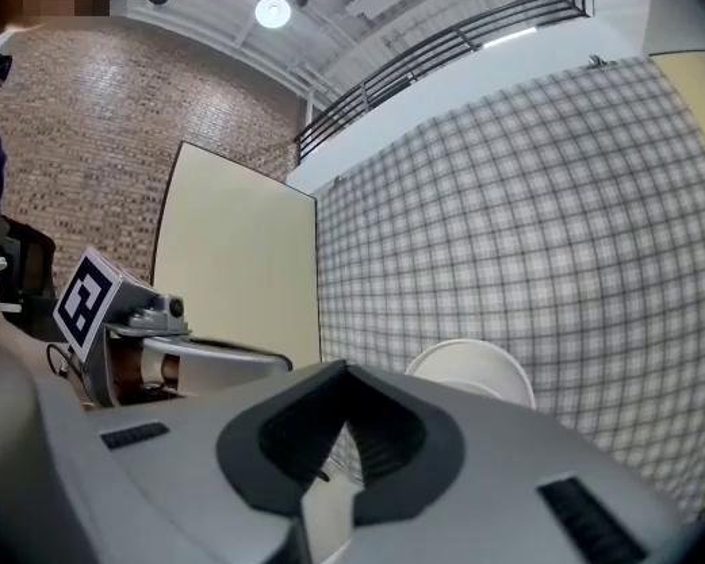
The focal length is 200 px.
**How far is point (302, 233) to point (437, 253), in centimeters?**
About 82.7 centimeters.

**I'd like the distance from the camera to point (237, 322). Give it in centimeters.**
About 86.5 centimeters.

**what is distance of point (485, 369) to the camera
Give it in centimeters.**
About 40.1 centimeters.

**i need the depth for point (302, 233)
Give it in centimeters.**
About 121.2 centimeters.

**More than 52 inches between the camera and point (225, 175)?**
No.

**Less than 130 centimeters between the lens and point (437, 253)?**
Yes.

